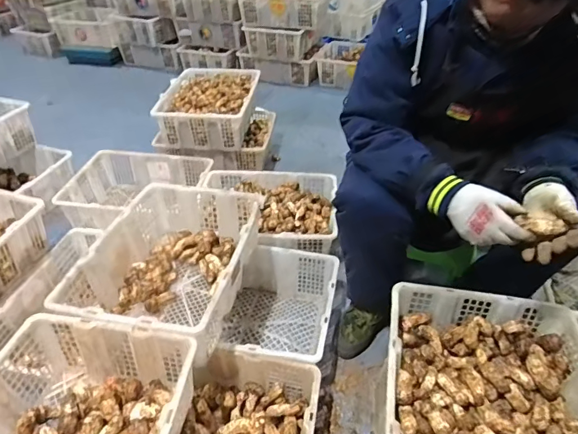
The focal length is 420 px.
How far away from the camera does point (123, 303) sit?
41.51 inches

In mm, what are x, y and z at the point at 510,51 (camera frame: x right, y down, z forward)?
(430, -321, 817)

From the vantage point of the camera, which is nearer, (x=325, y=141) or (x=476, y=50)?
(x=476, y=50)

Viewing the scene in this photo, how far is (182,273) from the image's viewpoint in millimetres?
1162

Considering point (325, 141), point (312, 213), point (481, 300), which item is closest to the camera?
point (481, 300)

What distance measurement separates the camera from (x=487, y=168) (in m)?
0.956

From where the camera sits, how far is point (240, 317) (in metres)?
1.238

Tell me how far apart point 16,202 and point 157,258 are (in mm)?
458

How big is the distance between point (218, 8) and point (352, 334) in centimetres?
221.8

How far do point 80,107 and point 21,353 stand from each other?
190.1 cm

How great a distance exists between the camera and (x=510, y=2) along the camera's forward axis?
690 mm

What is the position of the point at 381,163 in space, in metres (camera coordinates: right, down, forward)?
(0.186, -0.107, 0.846)

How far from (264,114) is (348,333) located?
1.213 metres

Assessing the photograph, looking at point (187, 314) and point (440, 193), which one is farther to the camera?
point (187, 314)

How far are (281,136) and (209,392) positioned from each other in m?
1.578

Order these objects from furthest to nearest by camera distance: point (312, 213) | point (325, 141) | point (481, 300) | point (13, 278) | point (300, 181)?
point (325, 141), point (300, 181), point (312, 213), point (13, 278), point (481, 300)

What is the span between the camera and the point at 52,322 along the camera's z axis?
2.838 feet

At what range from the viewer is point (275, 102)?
97.09 inches

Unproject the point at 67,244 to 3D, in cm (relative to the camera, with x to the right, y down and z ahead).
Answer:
(-71.1, 8.8, 134.9)

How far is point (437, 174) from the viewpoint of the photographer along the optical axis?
31.15 inches

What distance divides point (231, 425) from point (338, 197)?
0.544 meters

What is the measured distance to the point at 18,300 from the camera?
113.4 centimetres

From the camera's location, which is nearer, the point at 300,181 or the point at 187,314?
the point at 187,314
